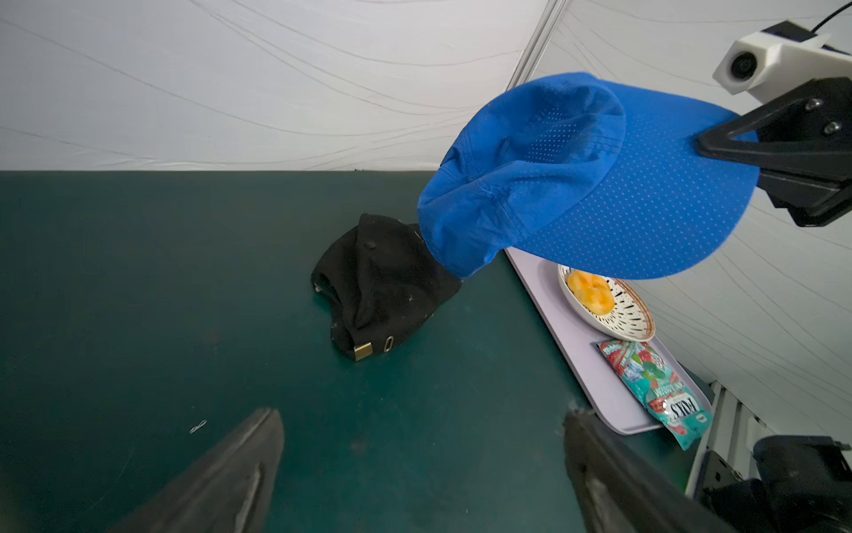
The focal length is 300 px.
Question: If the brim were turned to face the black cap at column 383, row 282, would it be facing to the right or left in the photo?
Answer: left

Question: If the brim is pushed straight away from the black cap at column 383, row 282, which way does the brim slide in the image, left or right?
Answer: right

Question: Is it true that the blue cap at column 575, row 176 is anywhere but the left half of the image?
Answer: yes

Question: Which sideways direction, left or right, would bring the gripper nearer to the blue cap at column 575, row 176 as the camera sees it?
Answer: right

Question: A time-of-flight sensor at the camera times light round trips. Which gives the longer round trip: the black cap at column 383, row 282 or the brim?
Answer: the black cap

